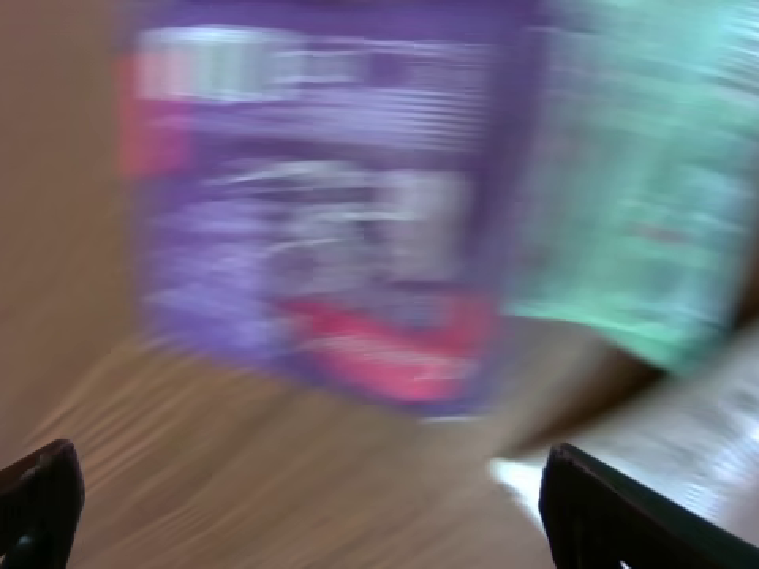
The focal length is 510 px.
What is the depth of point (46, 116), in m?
0.221
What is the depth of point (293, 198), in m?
0.209
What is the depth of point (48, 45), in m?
0.210
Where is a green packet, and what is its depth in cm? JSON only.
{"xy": [672, 128], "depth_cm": 16.9}
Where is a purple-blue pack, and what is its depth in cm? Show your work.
Location: (329, 117)
Endpoints: (136, 207), (516, 207)
Apparent size = 516 - 136 = 380 px
True size ≈ 15.7 cm
Depth = focal length · true size / apparent size = 510 · 15.7 / 380 = 21.1 cm
